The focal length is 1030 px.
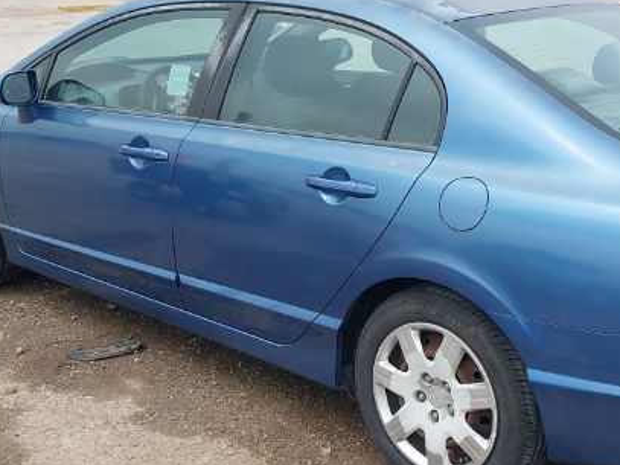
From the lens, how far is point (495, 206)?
115 inches

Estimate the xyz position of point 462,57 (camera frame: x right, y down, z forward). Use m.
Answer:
(0.48, -0.55, 3.19)

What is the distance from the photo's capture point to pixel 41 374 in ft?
14.3

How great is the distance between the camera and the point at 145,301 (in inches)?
167

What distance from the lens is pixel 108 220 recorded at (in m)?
4.26

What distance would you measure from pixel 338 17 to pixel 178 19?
88 cm

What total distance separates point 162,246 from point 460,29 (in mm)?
1457

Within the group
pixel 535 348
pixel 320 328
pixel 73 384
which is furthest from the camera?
pixel 73 384

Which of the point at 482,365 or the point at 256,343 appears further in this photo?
the point at 256,343

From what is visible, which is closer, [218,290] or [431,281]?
[431,281]

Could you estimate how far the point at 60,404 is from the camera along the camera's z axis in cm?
408

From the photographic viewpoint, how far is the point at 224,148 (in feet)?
12.2

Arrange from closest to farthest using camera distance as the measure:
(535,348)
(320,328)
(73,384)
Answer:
(535,348) < (320,328) < (73,384)

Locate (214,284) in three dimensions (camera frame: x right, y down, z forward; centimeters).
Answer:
(-35, 19, 384)

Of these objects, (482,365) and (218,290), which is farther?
(218,290)

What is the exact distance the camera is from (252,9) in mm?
3879

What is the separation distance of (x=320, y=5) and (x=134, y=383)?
1712 mm

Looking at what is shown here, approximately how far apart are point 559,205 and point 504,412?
2.10 feet

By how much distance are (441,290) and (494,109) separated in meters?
0.57

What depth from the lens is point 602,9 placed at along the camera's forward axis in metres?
3.89

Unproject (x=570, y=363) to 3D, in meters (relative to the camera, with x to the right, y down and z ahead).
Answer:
(0.72, 0.36, 2.80)

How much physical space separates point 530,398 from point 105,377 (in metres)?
2.02

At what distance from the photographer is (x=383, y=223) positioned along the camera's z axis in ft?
10.4
